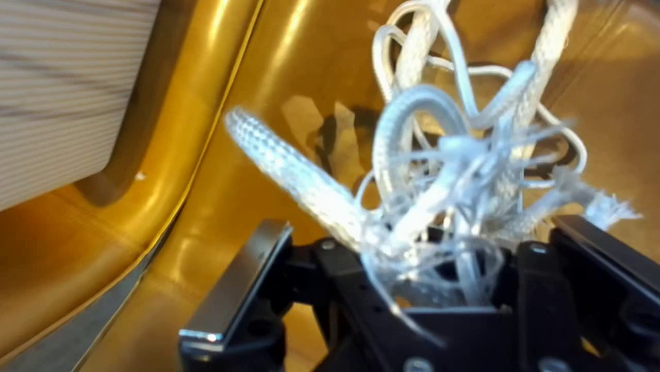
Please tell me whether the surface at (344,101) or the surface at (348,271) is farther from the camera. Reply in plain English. The surface at (344,101) is more distant.
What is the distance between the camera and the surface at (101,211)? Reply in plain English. 35.6 cm or so.
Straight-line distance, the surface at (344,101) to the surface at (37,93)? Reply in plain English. roughly 20.8 cm
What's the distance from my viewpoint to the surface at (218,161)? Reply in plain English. Looks like 34.3 cm.
